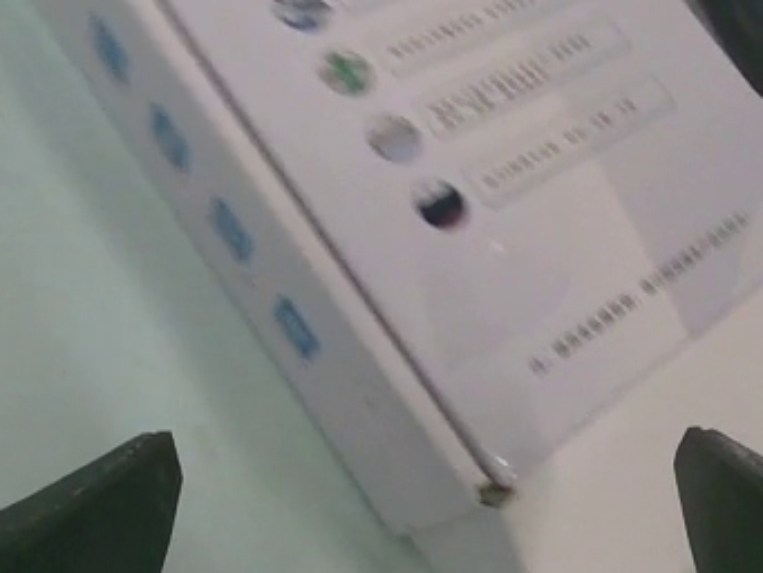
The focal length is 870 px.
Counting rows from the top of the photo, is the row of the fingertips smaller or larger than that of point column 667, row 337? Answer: Larger.
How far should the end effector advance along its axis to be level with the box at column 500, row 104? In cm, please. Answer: 10.3 centimetres.
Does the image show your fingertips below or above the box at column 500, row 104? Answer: Below.
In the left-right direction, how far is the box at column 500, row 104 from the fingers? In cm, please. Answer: Right 1.6 centimetres.
